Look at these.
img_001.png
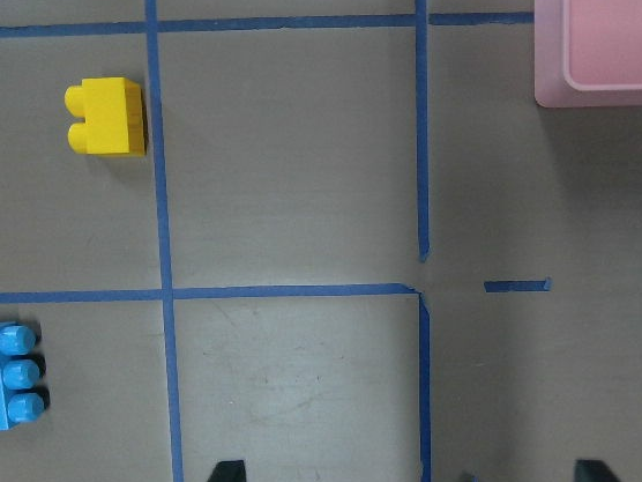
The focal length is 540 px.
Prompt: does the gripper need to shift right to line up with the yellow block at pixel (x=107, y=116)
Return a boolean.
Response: False

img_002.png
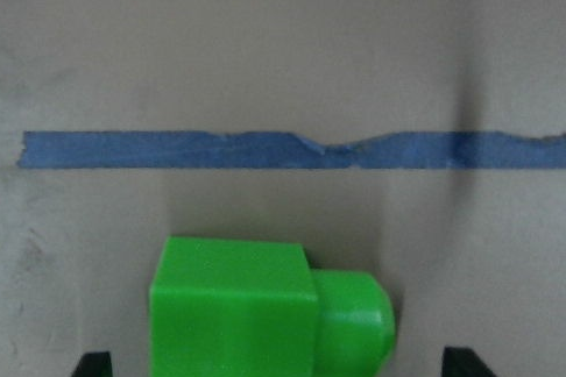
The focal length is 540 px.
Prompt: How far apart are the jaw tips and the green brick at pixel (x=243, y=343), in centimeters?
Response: 4.3 cm.

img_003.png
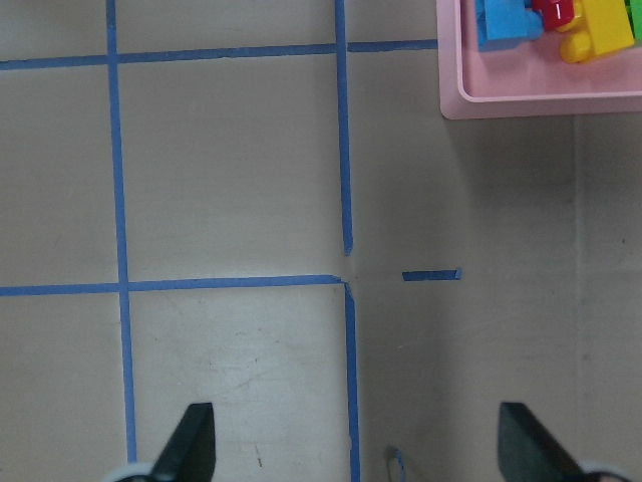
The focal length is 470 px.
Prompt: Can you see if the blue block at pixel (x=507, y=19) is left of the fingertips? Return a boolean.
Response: False

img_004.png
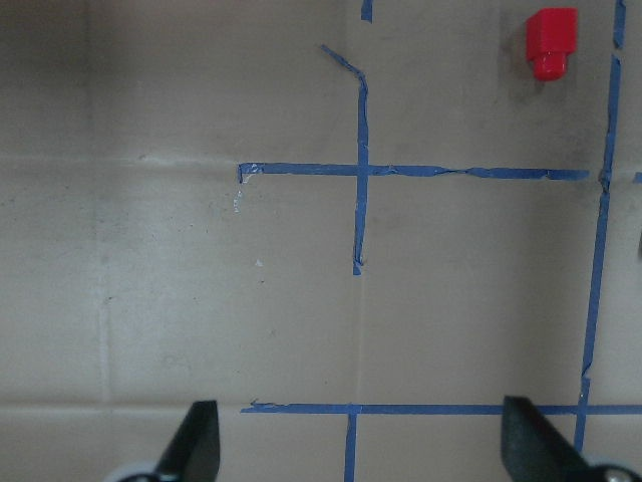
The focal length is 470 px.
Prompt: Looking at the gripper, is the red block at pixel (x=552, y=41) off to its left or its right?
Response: Right.

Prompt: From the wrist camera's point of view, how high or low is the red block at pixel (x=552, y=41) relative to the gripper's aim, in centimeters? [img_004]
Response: Up by 20.2 cm.

